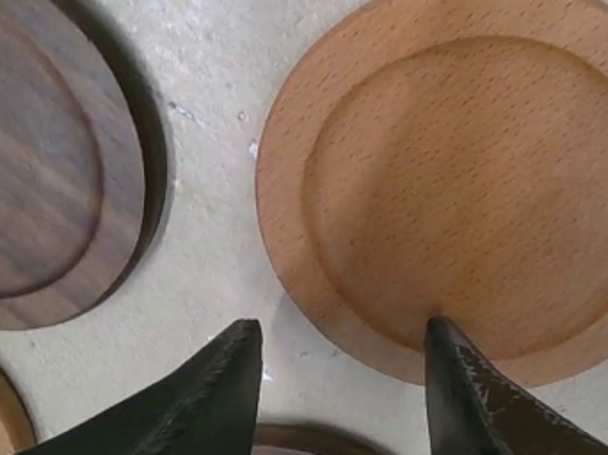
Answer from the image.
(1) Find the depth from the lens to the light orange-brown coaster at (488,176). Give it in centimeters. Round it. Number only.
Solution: 13
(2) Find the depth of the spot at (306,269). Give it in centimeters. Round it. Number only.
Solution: 15
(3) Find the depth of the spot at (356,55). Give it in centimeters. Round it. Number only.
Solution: 13
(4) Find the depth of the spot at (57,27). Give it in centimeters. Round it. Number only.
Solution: 14
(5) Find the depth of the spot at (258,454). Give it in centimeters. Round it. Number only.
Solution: 17
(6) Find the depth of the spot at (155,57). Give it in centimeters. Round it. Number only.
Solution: 14
